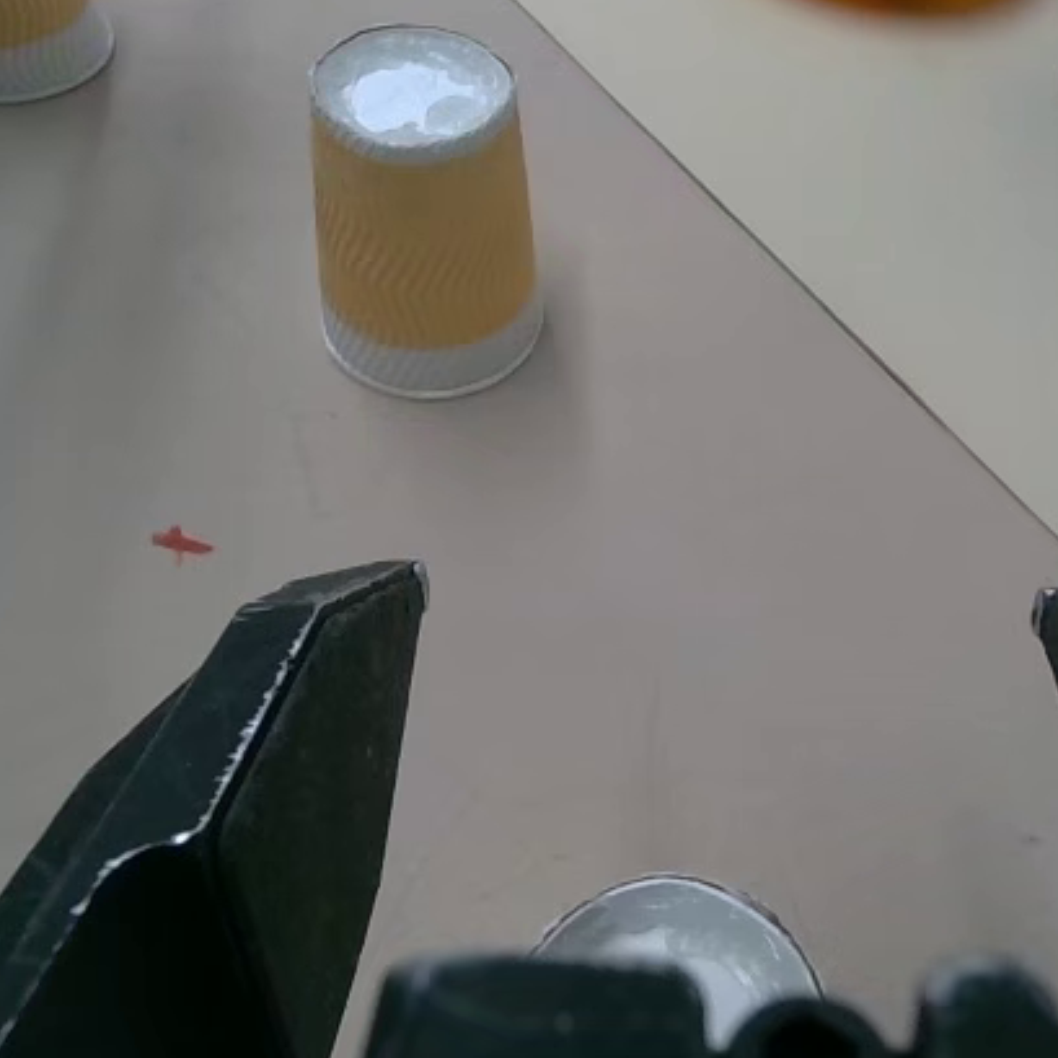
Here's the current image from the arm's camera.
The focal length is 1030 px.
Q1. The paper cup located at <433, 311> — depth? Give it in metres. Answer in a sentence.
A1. I'd estimate 0.290m.

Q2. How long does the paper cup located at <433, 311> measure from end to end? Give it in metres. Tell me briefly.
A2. Looks like 0.102m.

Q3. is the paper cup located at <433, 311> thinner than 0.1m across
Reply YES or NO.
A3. YES

